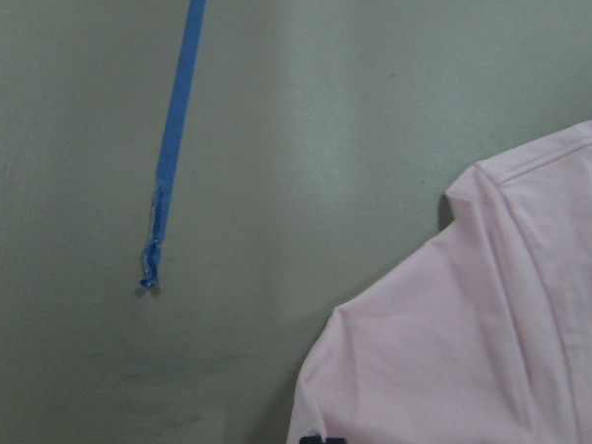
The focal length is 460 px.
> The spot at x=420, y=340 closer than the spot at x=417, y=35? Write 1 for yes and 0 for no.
1
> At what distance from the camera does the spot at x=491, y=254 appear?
about 9.2 inches
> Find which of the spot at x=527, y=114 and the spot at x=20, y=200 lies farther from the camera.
the spot at x=527, y=114
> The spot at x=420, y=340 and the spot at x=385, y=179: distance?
about 3.4 inches
